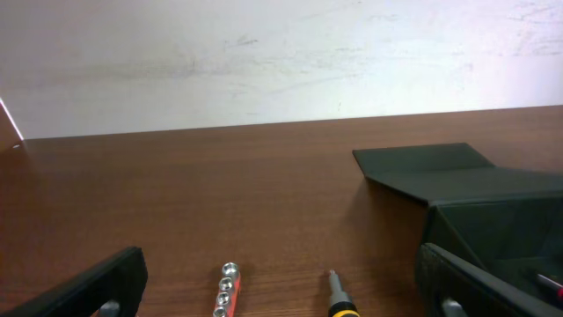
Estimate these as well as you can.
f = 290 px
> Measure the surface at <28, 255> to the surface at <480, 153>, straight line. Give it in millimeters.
~656 mm
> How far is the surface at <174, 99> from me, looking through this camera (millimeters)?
~597 mm
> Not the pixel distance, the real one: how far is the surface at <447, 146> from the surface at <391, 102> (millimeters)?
~166 mm
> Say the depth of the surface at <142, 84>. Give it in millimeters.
~577 mm
